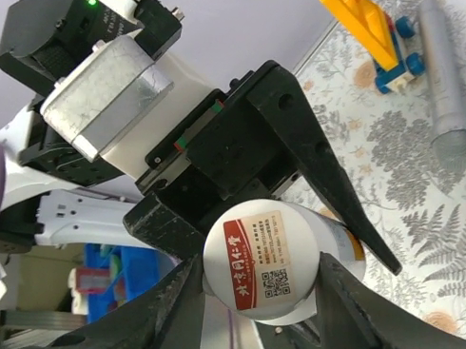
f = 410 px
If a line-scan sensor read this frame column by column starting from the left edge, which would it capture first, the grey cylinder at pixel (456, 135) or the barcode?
the barcode
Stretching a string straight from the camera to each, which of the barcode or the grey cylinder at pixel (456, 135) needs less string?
the barcode
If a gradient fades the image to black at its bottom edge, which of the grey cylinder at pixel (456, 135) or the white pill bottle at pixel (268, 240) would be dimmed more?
the white pill bottle
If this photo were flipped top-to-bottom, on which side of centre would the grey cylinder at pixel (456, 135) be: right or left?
right
